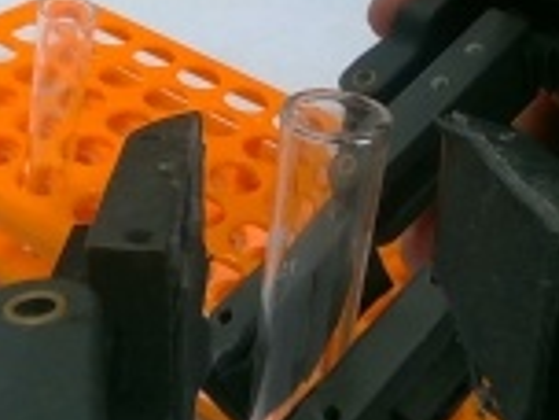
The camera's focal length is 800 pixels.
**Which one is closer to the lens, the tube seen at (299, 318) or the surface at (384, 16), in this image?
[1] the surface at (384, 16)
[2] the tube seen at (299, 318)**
[2] the tube seen at (299, 318)

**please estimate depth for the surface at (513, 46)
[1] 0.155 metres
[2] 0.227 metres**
[1] 0.155 metres

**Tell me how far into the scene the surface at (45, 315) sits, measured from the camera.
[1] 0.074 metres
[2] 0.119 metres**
[1] 0.074 metres

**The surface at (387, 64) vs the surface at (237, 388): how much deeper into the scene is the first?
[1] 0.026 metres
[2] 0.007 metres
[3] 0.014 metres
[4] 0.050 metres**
[1] 0.026 metres

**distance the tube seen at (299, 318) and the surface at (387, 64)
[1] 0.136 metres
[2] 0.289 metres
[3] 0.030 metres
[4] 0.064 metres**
[4] 0.064 metres

